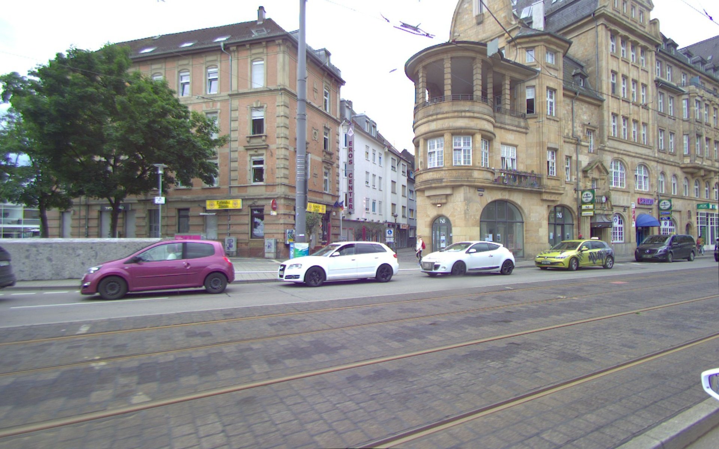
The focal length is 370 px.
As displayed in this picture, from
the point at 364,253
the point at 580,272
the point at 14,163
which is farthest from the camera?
the point at 14,163

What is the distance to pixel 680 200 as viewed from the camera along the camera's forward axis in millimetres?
37361

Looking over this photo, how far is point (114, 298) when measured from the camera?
871cm

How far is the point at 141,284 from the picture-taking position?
9.28 metres

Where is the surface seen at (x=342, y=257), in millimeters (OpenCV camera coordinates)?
(-647, 963, 12122)

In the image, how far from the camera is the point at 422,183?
2262 centimetres

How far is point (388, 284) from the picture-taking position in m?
11.2

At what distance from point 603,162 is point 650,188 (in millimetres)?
8216

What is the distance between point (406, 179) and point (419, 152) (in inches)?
1287

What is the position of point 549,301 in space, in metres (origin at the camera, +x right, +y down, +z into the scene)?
(3.85, 1.47, 7.56)

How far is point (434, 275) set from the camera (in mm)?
13636

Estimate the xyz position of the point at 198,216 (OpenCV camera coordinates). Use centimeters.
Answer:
(-1277, -83, 2877)

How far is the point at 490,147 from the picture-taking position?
23077 millimetres

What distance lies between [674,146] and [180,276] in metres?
46.3

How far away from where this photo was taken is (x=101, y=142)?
58.9ft

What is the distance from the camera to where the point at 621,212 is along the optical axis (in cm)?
3180

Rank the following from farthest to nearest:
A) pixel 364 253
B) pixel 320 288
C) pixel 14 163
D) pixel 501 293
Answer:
pixel 14 163 → pixel 364 253 → pixel 320 288 → pixel 501 293

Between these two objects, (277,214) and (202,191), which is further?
(202,191)

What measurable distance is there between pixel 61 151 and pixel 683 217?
53.7m

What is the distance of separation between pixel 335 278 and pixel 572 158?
23437 mm

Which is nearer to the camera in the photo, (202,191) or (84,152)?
(84,152)

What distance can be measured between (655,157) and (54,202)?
5072 cm

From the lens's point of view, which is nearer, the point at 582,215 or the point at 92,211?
the point at 582,215
